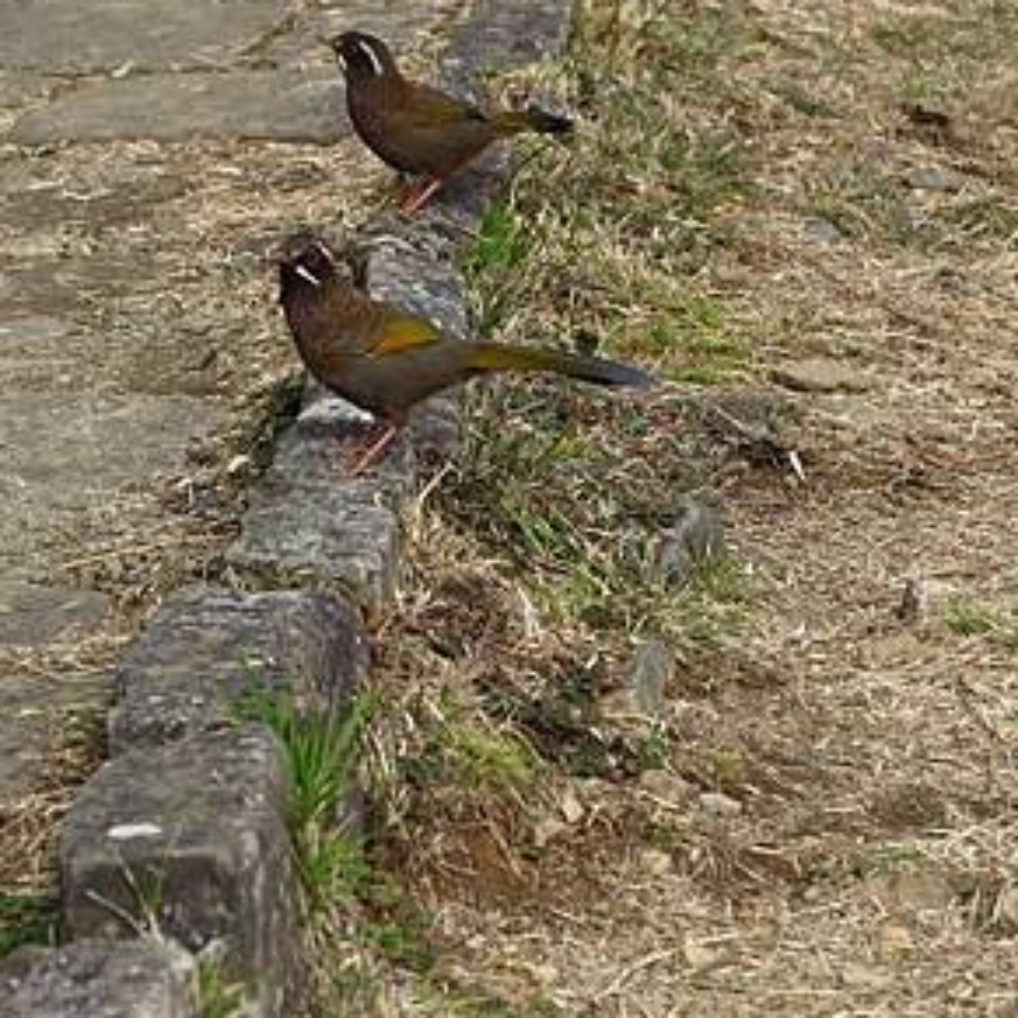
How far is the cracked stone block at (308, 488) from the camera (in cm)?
843.0
